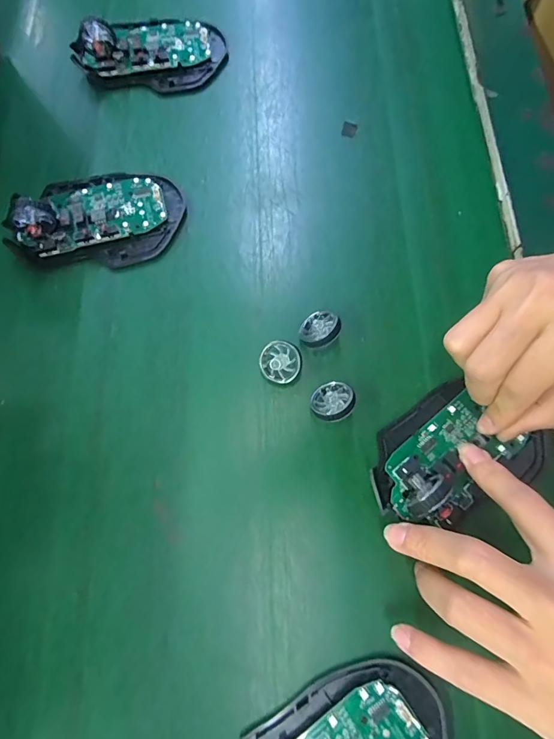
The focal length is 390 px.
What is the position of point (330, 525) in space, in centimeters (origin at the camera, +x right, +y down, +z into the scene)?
(3.1, 9.0, 22.7)

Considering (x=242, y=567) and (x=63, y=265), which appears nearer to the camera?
(x=242, y=567)

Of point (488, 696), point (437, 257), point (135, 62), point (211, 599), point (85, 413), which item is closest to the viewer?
point (488, 696)

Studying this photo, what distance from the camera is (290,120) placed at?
1.002 ft

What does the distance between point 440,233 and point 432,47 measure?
7.31 inches

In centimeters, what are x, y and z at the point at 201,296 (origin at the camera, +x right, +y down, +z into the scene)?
(-5.1, -4.9, 26.4)

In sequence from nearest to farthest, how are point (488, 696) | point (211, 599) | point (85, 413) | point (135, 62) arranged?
1. point (488, 696)
2. point (211, 599)
3. point (85, 413)
4. point (135, 62)

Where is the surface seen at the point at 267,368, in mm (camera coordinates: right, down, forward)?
(-6, -1, 241)

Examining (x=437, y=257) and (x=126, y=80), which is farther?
(x=126, y=80)

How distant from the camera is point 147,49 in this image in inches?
12.28

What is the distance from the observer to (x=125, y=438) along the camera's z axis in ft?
0.78

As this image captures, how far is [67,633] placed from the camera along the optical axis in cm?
21.2

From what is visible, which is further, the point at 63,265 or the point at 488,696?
the point at 63,265

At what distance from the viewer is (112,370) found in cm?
25.0

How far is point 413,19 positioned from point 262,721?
0.52 meters

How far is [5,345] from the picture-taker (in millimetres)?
260

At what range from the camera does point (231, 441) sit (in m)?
0.24

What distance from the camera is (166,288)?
0.27 m

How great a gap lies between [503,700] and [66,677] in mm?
211

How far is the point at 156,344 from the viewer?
0.25 metres

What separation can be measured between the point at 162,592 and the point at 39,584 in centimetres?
6.9

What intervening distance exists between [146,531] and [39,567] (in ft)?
0.20

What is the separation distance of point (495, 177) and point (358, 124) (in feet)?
0.36
